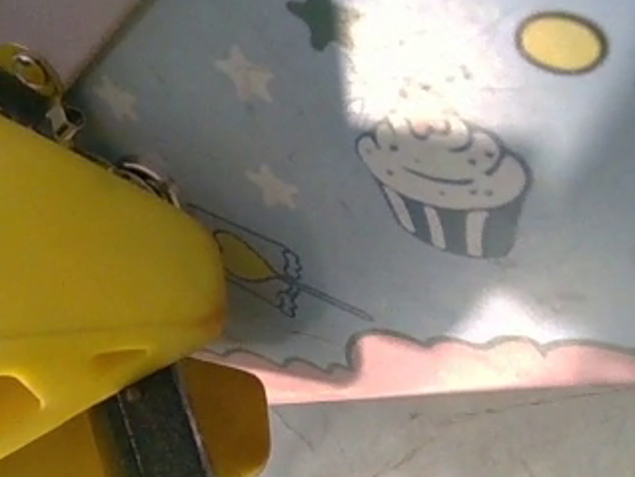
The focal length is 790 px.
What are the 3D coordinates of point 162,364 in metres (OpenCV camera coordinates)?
(-0.018, 0.015, 0.089)

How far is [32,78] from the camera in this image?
0.296ft

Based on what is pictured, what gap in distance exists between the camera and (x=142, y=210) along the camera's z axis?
90 mm

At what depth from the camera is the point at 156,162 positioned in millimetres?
94

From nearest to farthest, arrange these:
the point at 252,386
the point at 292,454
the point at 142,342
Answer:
the point at 142,342 → the point at 252,386 → the point at 292,454

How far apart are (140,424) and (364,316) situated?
1.17 inches

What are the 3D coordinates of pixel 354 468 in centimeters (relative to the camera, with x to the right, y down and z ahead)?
(0.9, 5.7, 19.3)

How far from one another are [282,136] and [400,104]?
14 mm

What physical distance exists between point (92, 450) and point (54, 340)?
0.123 ft

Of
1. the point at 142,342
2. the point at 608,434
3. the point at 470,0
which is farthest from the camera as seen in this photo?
the point at 608,434

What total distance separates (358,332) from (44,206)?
41mm

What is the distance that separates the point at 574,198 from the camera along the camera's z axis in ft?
0.23

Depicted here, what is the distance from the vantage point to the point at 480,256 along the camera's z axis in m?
0.08

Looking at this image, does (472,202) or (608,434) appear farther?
(608,434)

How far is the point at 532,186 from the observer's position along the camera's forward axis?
2.85 inches

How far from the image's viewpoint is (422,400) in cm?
18.3

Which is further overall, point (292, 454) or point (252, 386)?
point (292, 454)

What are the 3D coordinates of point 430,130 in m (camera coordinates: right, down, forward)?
(0.010, -0.009, 0.072)

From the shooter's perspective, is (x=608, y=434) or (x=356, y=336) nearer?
(x=356, y=336)

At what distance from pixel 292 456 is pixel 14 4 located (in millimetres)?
159

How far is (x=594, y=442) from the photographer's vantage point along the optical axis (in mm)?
144

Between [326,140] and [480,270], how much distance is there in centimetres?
2.0

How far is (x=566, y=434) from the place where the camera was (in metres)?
0.15
